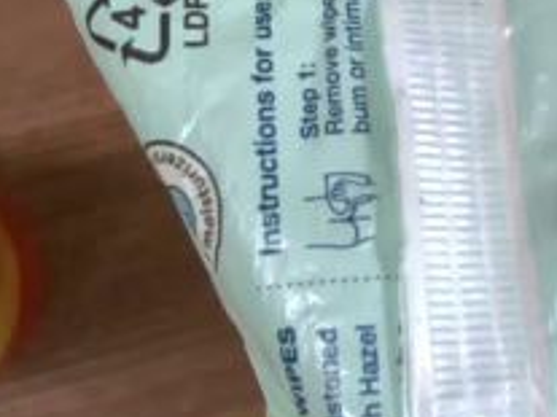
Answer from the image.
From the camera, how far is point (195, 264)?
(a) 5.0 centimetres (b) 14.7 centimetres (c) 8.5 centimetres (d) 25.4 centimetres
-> d
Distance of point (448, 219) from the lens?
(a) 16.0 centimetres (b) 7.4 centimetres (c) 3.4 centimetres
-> b
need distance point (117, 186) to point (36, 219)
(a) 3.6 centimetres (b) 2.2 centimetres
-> b
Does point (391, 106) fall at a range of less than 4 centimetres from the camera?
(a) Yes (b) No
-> b
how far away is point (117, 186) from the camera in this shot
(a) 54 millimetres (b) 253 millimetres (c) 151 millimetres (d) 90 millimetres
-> b
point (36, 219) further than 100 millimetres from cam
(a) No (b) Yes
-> b
